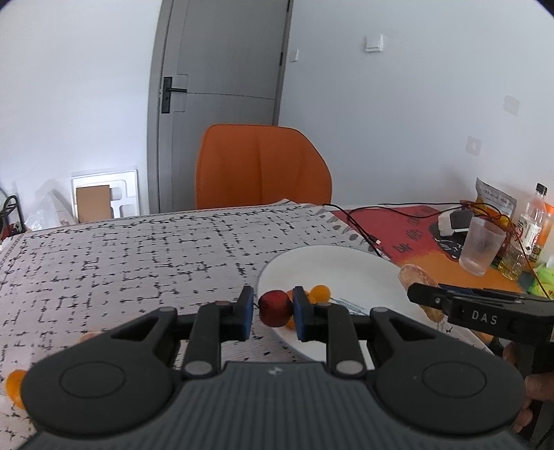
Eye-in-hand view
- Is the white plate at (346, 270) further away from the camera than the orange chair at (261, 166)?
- No
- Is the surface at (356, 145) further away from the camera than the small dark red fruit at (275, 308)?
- Yes
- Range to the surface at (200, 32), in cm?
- Approx. 118.9 cm
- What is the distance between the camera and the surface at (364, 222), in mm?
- Approx. 562 mm
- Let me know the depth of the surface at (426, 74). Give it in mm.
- Approx. 692 mm
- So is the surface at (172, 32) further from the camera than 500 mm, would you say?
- Yes
